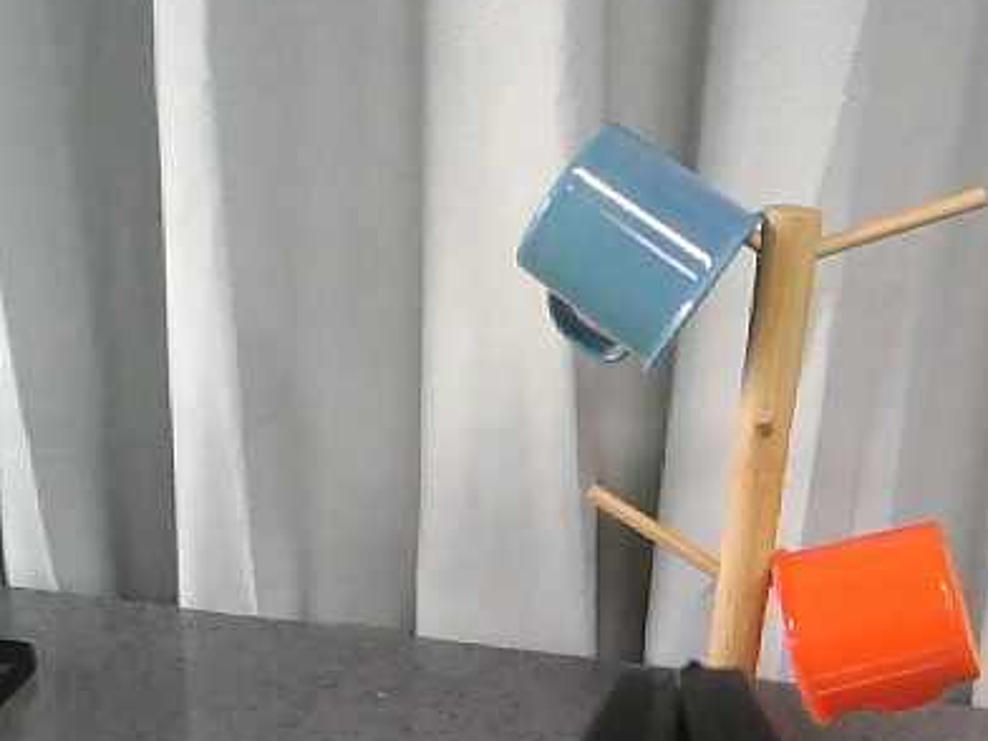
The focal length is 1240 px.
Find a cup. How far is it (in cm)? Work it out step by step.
Position in the image: (633, 238)
Edges: (547, 195), (697, 301)
Span in the image = √((697 − 547)² + (301 − 195)²) = 184 px
Physical span ≈ 6.7 cm
Depth = focal length × physical span ÷ span in the image = 1240 × 6.7 ÷ 184 = 45.2 cm
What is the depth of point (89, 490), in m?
0.708
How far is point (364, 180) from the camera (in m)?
0.647
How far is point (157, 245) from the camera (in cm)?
66.3
